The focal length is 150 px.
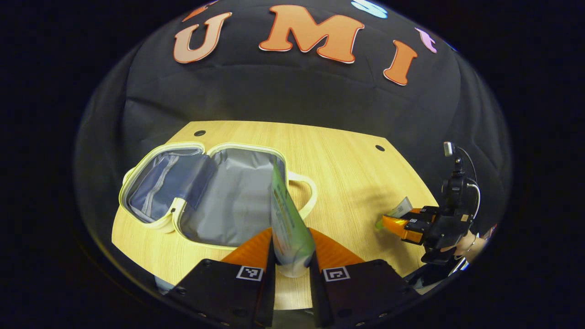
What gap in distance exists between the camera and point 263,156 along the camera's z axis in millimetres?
415

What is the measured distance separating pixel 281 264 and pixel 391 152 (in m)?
0.79

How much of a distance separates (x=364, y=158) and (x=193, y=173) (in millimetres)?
602

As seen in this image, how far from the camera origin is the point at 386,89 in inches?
19.45

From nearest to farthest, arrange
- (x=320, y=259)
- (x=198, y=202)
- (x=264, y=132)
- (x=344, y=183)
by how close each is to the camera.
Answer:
(x=320, y=259) → (x=198, y=202) → (x=344, y=183) → (x=264, y=132)

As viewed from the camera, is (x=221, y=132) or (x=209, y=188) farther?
(x=221, y=132)

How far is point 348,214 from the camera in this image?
340 millimetres

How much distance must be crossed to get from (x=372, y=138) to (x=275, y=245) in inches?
32.75

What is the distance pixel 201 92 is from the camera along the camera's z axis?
1.614 feet

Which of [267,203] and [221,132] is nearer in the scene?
[267,203]

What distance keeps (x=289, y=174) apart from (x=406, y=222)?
1.009ft

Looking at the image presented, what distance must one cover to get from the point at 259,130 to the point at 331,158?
13.16 inches

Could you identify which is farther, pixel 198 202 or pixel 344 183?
pixel 344 183

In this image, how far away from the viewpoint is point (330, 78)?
1.576 ft

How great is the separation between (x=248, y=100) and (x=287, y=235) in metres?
0.64

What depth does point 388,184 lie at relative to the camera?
44.5 cm

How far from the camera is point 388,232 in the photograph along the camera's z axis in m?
0.29

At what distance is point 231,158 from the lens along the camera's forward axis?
1.377ft

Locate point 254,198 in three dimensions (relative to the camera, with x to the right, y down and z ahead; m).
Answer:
(-0.091, 0.089, 0.342)

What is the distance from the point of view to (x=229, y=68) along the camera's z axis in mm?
424

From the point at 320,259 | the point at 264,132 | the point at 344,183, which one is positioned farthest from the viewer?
the point at 264,132

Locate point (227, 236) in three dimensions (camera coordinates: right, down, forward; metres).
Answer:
(-0.133, 0.166, 0.253)

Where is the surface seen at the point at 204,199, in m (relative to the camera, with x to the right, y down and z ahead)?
(-0.211, 0.091, 0.303)
